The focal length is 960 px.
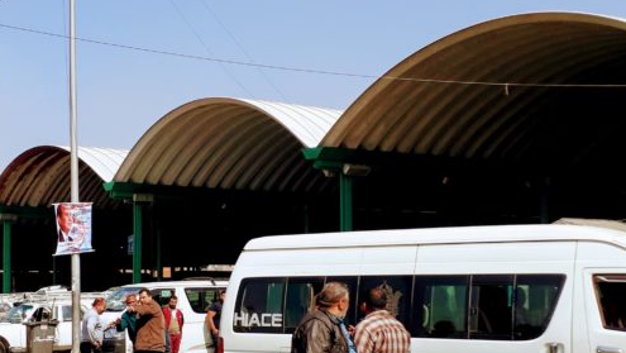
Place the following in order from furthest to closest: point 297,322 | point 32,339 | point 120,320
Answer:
1. point 32,339
2. point 120,320
3. point 297,322

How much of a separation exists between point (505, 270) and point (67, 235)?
1470cm

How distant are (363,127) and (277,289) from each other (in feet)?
53.0

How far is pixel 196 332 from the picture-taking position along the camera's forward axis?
18.9 metres

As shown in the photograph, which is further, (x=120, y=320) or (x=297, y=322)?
(x=120, y=320)

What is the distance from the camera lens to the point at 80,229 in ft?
70.0

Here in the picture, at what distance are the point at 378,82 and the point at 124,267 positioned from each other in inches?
1462

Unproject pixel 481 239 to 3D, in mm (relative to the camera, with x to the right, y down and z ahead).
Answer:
(1524, 582, 8848)

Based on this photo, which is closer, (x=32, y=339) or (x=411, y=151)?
(x=32, y=339)

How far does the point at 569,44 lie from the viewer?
2273 centimetres

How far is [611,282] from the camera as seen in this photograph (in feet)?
26.9

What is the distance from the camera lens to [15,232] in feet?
179

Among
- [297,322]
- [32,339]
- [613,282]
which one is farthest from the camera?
[32,339]

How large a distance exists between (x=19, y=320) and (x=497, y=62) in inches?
527

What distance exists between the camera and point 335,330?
6686 millimetres

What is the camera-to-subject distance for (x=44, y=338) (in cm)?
2114

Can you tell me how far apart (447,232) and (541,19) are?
12.2 meters

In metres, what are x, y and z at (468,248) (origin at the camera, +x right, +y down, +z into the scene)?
(1.42, 0.67, 8.90)

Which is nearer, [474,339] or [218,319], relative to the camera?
[474,339]

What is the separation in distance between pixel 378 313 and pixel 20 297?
25733mm

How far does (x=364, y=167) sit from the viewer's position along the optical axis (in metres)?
26.9

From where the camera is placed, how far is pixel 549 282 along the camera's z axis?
8354 millimetres

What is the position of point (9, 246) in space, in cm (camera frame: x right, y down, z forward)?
(-1316, 299, 4050)
